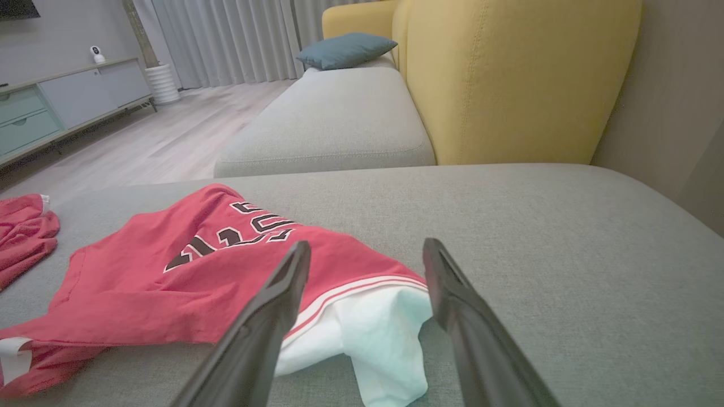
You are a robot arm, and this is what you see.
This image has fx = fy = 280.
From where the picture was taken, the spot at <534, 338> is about 22.0 centimeters away.
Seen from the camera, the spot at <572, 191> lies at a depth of 38.3 centimeters.
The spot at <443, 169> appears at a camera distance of 46.7 centimeters.
